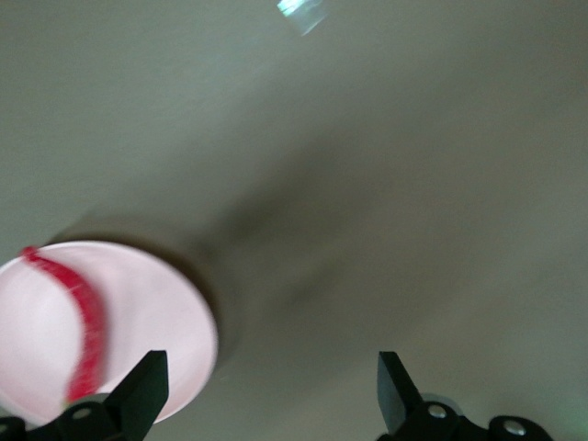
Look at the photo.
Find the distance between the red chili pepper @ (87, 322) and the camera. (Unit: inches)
12.0 in

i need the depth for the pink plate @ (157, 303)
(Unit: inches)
12.7 in

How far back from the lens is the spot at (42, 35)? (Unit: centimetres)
25.3 cm

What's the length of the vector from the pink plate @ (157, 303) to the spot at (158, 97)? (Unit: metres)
0.178 m

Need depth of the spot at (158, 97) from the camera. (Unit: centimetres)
27.5 cm

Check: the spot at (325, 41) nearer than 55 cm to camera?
yes

